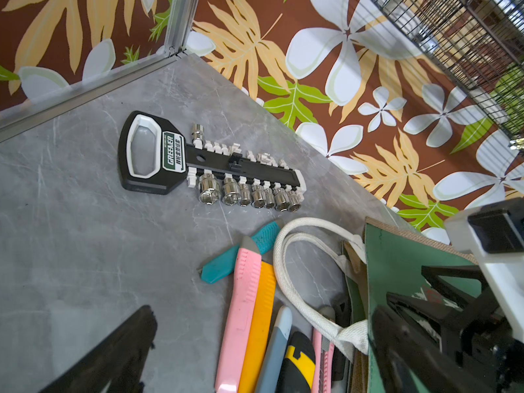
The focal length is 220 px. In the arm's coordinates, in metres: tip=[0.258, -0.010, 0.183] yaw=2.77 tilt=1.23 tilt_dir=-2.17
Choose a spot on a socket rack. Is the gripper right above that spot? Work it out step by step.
Socket rack: at (214, 159)
Where the gripper would land: (166, 358)
Error right in the picture ≈ 0.004 m
Error up in the picture ≈ 0.245 m
Picture right, in the arm's axes = (cos(yaw), sin(yaw)) = (cos(2.77), sin(2.77)) = (-0.932, 0.363)
Picture up, in the arm's axes = (-sin(yaw), cos(yaw)) = (-0.363, -0.932)
Move = error right × picture right + error up × picture up = 0.004 × (-0.932, 0.363) + 0.245 × (-0.363, -0.932) = (-0.093, -0.227) m
Goal = tip + move = (0.258, -0.010) + (-0.093, -0.227) = (0.165, -0.237) m
Distance to move = √((-0.093)² + (-0.227)²) = 0.245 m
Lined up (within 0.02 m)? 0.245 ≥ 0.02, so no
